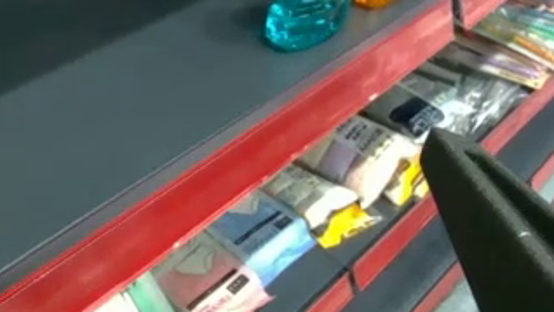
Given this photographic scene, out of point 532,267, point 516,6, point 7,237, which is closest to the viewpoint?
point 532,267

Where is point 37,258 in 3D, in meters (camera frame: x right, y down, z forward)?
(-0.127, 0.055, 0.286)

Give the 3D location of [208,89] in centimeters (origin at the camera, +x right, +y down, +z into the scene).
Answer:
(-5.0, -4.8, 41.0)

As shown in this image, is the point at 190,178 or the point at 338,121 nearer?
the point at 190,178

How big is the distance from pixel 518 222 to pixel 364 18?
42.5 centimetres

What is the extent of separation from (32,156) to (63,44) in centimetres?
13.8

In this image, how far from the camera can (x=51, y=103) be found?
0.382m

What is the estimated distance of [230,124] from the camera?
38.2 centimetres

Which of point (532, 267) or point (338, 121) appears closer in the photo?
point (532, 267)

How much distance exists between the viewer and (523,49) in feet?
4.159

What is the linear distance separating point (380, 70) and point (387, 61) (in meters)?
0.011

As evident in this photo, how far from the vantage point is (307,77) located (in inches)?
17.06

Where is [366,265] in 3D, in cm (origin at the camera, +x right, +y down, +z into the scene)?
(12.7, 16.3, 88.0)

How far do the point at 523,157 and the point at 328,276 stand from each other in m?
0.953

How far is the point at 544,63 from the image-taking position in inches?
49.10

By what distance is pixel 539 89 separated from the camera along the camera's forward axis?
3.961ft

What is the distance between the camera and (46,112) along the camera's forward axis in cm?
37.5

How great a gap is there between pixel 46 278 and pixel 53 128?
4.64 inches

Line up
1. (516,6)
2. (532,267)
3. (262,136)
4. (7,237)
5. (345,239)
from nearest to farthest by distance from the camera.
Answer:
(532,267)
(7,237)
(262,136)
(345,239)
(516,6)

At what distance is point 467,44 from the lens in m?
1.302

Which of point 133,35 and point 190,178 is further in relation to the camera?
point 133,35

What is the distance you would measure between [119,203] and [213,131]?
8.4 cm

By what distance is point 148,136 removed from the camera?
0.366m
